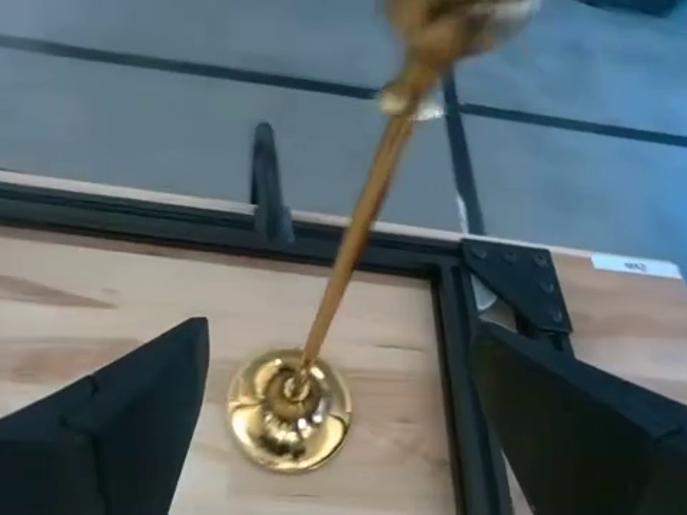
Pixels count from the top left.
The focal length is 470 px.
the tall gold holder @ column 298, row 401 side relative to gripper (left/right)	left
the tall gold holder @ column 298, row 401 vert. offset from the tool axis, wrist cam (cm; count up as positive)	-10.0
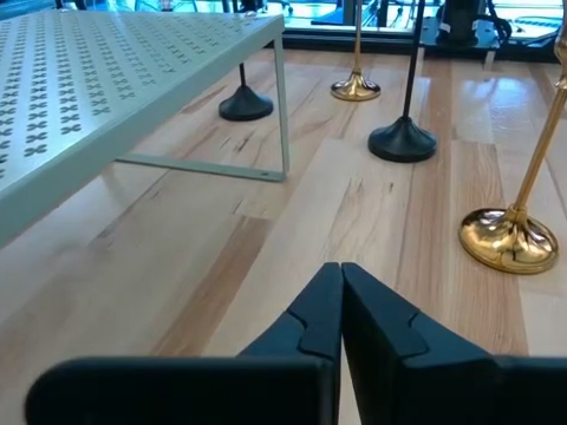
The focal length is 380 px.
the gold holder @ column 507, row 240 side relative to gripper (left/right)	right
